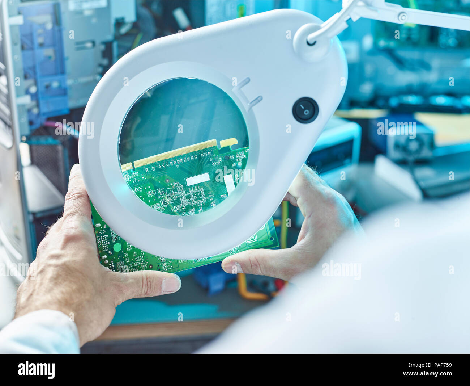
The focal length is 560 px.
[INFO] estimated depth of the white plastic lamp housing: 445 millimeters.
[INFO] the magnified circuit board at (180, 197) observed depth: 495 millimeters.
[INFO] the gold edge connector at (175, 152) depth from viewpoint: 497 millimeters.
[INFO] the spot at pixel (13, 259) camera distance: 635 millimeters.
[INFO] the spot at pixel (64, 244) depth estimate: 488 millimeters.
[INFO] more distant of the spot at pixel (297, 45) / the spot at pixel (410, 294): The spot at pixel (410, 294).
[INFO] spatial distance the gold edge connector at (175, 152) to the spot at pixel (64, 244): 127 millimeters.
